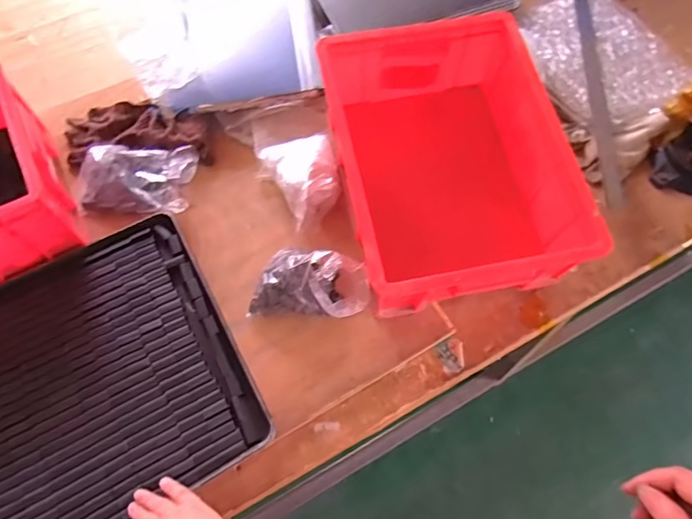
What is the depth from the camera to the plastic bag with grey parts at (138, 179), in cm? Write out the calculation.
Edges: (77, 176), (192, 179)
Real size across the view ≈ 18.5 cm
Size in the image = √((192 - 77)² + (179 - 176)²) = 115 px
Focal length ≈ 480 px
Distance = focal length × real size / size in the image = 480 × 18.5 / 115 = 77.2 cm
